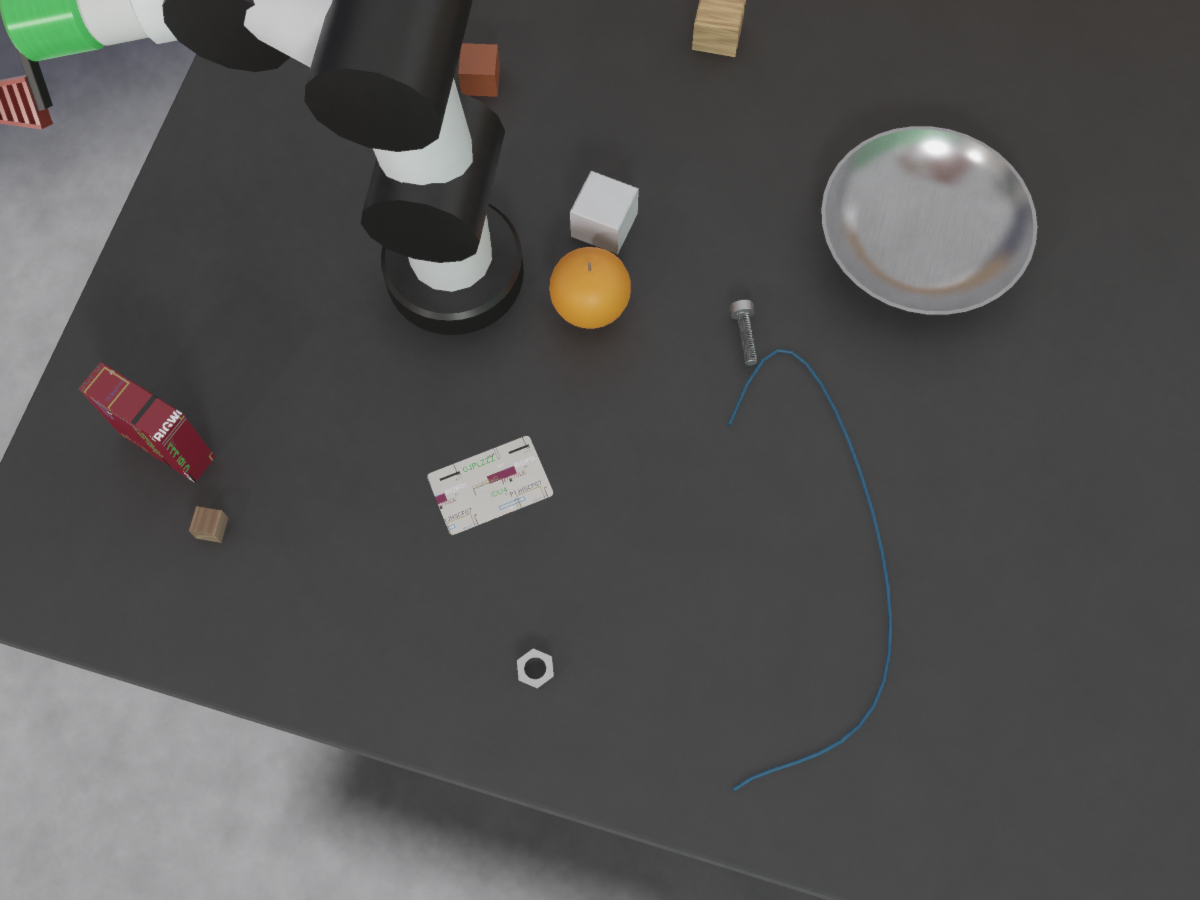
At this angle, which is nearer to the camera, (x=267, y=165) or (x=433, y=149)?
(x=433, y=149)

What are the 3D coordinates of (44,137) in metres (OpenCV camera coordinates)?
(-0.808, -0.455, 2.040)

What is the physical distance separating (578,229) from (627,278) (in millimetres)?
74

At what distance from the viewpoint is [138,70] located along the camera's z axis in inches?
81.88

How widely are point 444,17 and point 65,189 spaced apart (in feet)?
4.389

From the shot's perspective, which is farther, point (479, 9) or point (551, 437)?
point (479, 9)

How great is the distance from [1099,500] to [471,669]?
49.9 centimetres

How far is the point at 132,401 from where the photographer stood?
3.336ft

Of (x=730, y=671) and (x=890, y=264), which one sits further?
(x=890, y=264)

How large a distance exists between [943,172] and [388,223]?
0.480 m

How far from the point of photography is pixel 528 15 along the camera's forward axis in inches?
49.06

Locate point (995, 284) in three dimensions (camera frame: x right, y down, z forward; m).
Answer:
(0.318, -0.133, 1.127)

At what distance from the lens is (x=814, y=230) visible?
3.833ft

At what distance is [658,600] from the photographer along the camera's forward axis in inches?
41.65

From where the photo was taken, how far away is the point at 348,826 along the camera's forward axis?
1695mm

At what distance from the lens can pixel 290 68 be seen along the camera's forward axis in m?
1.228

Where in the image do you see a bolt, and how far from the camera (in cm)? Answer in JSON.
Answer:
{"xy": [743, 318], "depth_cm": 112.5}

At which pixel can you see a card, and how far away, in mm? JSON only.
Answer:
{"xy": [489, 485], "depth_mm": 1090}

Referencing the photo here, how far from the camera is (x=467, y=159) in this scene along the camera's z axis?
974 mm
